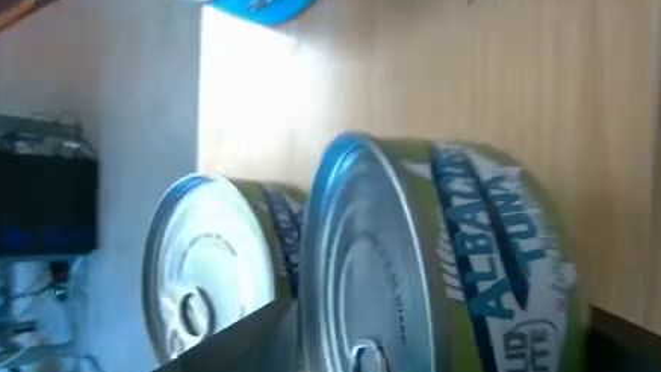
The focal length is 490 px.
Would a rightward swipe starting at the silver pull-tab lid at (351, 322), as seen by the camera, head toward the green albacore tuna can at (487, 262)?
Yes
To keep the green albacore tuna can at (487, 262) from colliding with the silver pull-tab lid at (351, 322), which sideways direction in the image should it not be moved, left or right?
Left
Reading the image from its top edge downward, does the green albacore tuna can at (487, 262) come before the silver pull-tab lid at (351, 322)?
Yes
In image coordinates where y increases downward, which object has the bigger y value: the green albacore tuna can at (487, 262) or the silver pull-tab lid at (351, 322)?
The silver pull-tab lid
